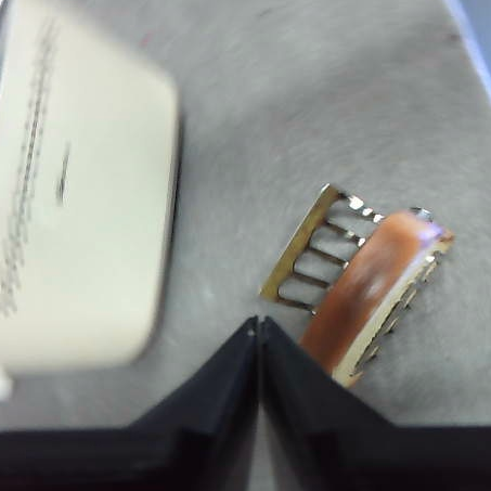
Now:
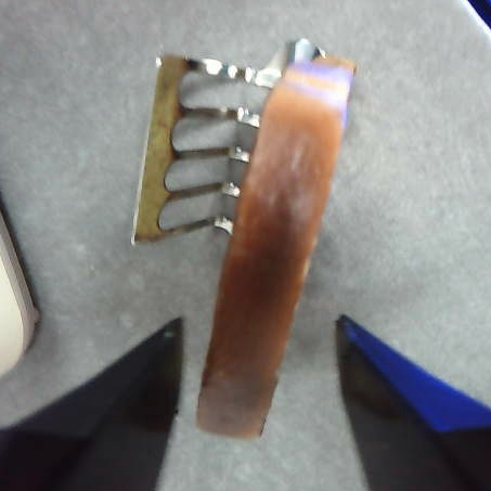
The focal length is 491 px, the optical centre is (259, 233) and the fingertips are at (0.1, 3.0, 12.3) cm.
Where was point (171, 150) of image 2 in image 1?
[307, 244]
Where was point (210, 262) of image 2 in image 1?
[299, 338]
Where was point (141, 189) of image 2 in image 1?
[274, 267]
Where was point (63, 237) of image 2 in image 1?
[201, 283]
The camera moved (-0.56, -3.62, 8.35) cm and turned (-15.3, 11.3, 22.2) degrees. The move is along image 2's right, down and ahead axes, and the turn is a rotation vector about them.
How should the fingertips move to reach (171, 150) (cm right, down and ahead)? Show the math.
In image 1: (307, 244)
Lens distortion: small
With the camera's turn undone = (307, 244) rotated by (15.3, -11.3, -22.2) degrees = (186, 113)
Shift in y = 113 - 150 = -37 px
Pixels from centre = 113 - 233 = -120 px
Depth = (focal length * move down - pixels from centre * move ahead) / shift = (491 * (-3.62) - (-120) * 8.35) / (-37) = (-1777.42 - (-1002)) / (-37) = -775.42 / (-37) = 21.0 cm
Right of the camera = (x - centre x) * depth / focal length = (171 - 259) * 21.0 / 491 = -3.8 cm
Down from the camera = (y - centre y) * depth / focal length = (150 - 233) * 21.0 / 491 = -3.5 cm
Offset = (right, down, depth) - fingertips = (-3.8, -3.5, 21.0) - (0.1, 3.0, 12.3) = (-3.9, -6.5, 8.7) cm
Would closing now pinch that exact spot? no
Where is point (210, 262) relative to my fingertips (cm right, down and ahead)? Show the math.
In image 1: (299, 338)
Lens distortion: small
With the camera's turn undone = (299, 338) rotated by (15.3, -11.3, -22.2) degrees = (215, 204)
Shift in y = 204 - 262 = -58 px
Pixels from centre = 204 - 233 = -29 px
Depth = (focal length * move down - pixels from centre * move ahead) / shift = (491 * (-3.62) - (-29) * 8.35) / (-58) = (-1777.42 - (-242.15)) / (-58) = -1535.27 / (-58) = 26.5 cm
Right of the camera = (x - centre x) * depth / focal length = (210 - 259) * 26.5 / 491 = -2.6 cm
Down from the camera = (y - centre y) * depth / focal length = (262 - 233) * 26.5 / 491 = 1.6 cm
Offset = (right, down, depth) - fingertips = (-2.6, 1.6, 26.5) - (0.1, 3.0, 12.3) = (-2.7, -1.4, 14.2) cm
Would closing now pinch that exact spot? no
